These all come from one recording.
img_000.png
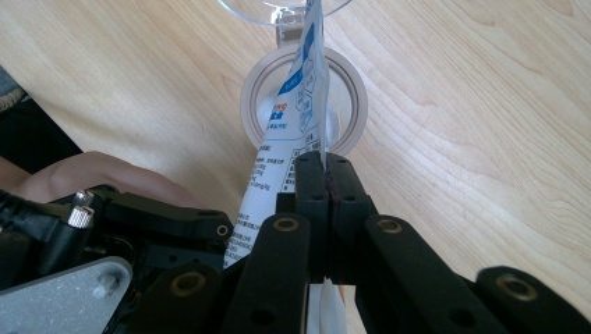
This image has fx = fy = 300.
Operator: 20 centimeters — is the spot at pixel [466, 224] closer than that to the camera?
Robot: no
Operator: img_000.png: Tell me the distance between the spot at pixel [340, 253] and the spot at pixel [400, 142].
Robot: 22.0 centimeters
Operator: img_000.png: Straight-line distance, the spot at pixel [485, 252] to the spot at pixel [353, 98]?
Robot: 21.2 centimeters
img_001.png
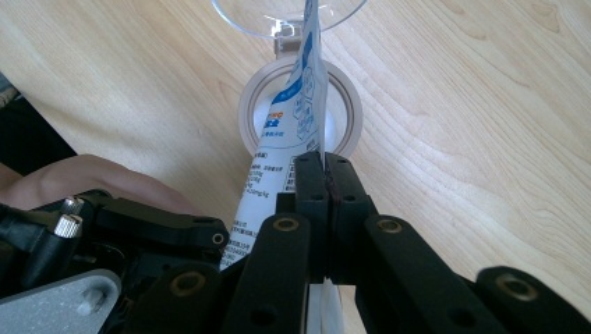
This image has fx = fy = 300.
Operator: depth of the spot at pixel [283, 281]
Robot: 5.6 centimeters
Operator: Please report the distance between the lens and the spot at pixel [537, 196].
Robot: 29.3 centimeters
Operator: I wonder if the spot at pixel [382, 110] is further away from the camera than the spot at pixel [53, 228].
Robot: yes
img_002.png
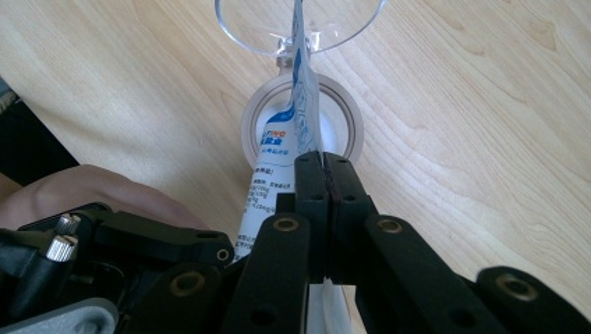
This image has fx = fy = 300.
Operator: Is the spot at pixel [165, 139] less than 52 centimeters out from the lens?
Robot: yes
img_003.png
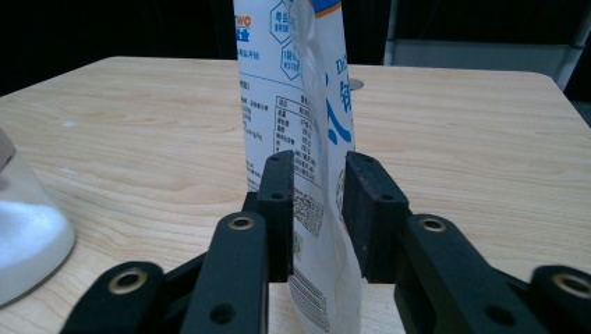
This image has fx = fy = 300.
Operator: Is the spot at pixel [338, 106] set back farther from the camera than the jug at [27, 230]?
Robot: no
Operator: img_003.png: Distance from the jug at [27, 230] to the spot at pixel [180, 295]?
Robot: 17.7 centimeters
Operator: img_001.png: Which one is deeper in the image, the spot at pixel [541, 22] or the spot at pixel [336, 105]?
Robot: the spot at pixel [541, 22]
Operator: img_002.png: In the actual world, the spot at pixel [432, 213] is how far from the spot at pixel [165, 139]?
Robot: 26.0 centimeters
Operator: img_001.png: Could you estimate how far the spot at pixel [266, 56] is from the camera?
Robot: 28.0 centimeters
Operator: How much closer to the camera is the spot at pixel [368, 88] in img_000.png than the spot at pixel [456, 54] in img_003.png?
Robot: 111.1 centimeters
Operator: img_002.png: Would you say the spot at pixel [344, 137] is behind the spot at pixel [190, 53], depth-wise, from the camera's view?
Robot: no
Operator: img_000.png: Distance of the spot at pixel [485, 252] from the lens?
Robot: 28.2 centimeters
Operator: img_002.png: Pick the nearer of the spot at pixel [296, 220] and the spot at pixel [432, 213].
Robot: the spot at pixel [296, 220]
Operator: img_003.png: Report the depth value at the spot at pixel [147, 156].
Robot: 30.4 centimeters
